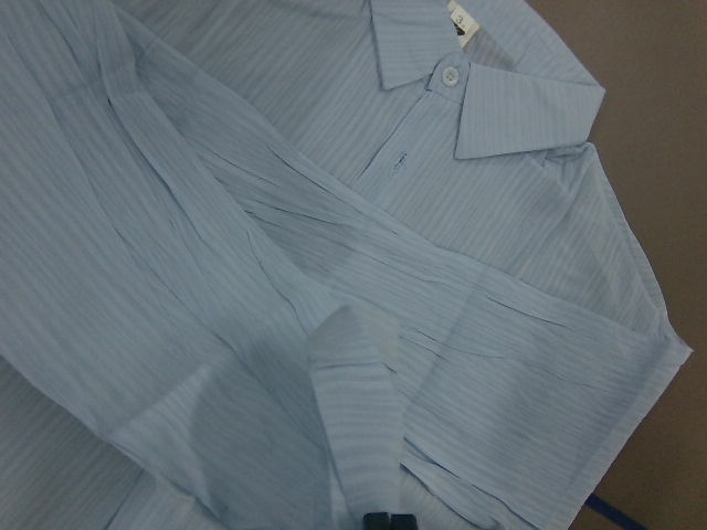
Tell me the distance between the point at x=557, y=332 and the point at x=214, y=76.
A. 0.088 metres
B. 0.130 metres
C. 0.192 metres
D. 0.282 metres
D. 0.282 metres
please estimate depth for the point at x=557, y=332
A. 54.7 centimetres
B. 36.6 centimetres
B. 36.6 centimetres
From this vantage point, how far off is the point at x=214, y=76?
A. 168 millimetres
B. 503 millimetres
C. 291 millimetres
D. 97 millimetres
C. 291 millimetres
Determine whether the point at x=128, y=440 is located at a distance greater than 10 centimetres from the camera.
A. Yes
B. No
A. Yes
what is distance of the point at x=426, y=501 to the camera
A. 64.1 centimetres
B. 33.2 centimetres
B. 33.2 centimetres
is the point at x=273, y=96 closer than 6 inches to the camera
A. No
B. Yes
A. No
